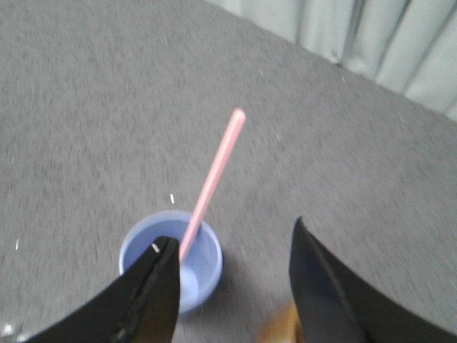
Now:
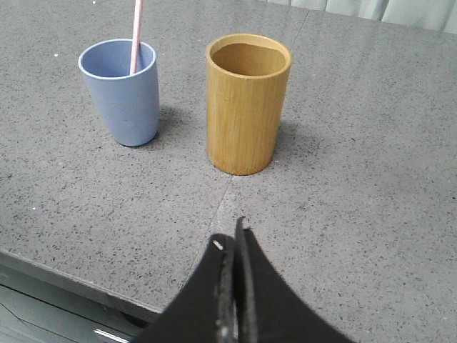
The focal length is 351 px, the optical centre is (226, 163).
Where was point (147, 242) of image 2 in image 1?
out of view
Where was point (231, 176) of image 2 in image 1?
out of view
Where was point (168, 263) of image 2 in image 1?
out of view
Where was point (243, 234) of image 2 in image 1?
on the gripper
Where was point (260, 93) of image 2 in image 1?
out of view
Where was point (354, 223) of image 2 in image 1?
out of view
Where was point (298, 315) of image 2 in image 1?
on the gripper
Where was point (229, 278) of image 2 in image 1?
on the gripper
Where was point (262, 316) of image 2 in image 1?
on the gripper
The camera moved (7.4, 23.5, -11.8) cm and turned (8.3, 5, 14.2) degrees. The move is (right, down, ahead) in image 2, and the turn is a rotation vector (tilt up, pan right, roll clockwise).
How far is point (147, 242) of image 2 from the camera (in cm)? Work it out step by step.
Match in image 1: out of view, so can't triangulate
Depth by eye ≈ 34.2 cm
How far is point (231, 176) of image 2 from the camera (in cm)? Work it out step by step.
Match in image 1: out of view, so can't triangulate
Depth by eye ≈ 40.2 cm
